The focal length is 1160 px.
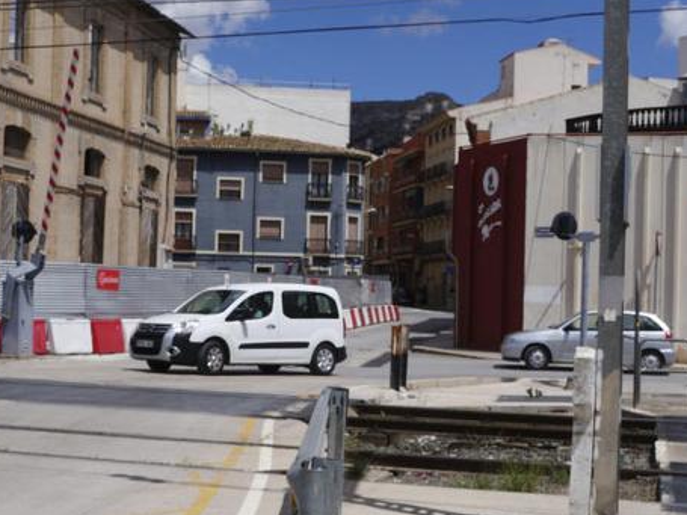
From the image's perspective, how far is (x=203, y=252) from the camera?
7613cm

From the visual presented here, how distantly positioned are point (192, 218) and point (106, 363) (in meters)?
51.7

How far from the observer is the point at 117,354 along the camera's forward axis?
90.3 ft

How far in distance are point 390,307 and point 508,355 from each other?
2787 centimetres

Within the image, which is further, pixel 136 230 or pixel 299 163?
pixel 299 163

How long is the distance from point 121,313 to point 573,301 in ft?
40.2

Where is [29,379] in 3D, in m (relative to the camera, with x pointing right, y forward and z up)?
(-5.26, 19.35, -2.05)

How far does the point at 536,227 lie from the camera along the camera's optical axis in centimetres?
3265

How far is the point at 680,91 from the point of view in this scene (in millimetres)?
53196

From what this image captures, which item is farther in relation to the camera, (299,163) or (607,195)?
(299,163)

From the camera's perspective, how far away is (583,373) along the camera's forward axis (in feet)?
26.3

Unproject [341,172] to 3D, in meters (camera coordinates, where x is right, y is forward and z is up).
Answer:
(-0.11, 76.01, 5.51)

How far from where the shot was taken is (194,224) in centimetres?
7619

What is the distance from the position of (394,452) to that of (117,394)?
6.09m

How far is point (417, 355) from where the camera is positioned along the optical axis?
33.3 meters

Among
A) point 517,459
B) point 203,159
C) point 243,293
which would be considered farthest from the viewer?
point 203,159

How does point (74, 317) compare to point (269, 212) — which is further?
point (269, 212)

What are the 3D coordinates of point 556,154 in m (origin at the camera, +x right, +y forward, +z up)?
(5.91, 32.59, 2.85)

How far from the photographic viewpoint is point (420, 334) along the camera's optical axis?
148 feet

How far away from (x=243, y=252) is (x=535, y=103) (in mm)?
23651

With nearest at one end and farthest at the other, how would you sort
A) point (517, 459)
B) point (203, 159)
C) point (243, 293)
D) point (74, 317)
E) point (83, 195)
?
1. point (517, 459)
2. point (243, 293)
3. point (74, 317)
4. point (83, 195)
5. point (203, 159)

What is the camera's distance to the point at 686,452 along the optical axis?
12739mm

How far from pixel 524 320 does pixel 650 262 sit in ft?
12.3
